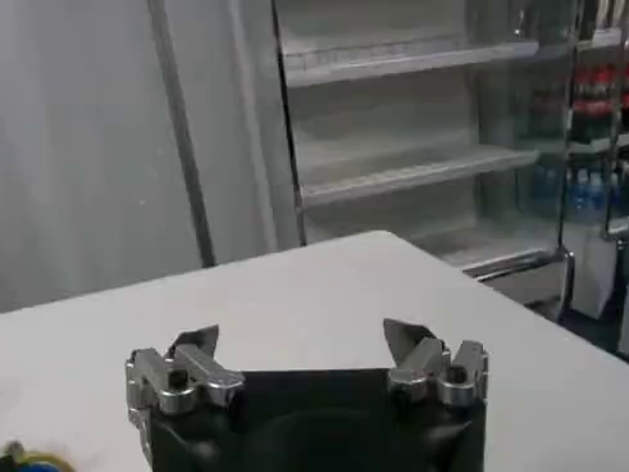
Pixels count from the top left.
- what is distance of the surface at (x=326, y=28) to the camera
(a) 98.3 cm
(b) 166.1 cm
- b
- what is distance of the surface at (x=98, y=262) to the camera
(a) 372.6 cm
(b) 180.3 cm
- b
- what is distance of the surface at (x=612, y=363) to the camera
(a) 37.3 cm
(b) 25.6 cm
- a
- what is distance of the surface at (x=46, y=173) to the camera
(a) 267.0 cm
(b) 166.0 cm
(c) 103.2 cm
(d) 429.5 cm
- b
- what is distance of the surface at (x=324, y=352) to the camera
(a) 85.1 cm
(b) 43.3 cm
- b
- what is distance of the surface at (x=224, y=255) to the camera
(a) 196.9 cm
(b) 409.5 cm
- a
